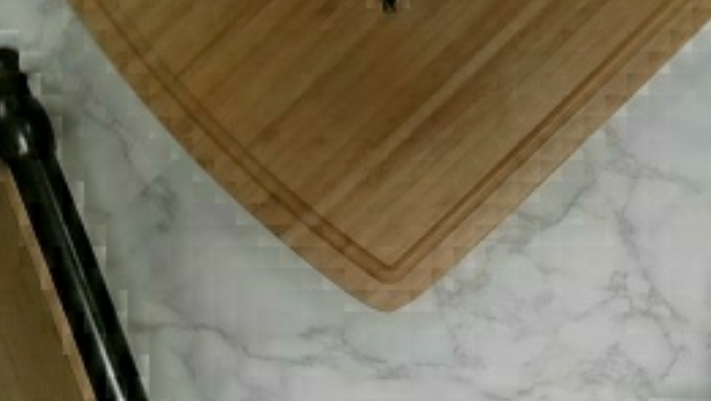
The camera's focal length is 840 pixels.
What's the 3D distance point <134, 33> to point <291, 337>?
19.7 centimetres
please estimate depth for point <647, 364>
46.3 centimetres
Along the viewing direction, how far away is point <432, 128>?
46.5 centimetres
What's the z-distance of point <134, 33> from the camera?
49.2 centimetres
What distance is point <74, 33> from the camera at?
51.3 centimetres
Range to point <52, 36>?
51.6 centimetres
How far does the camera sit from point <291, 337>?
49.5 centimetres
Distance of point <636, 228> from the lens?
46.3 centimetres
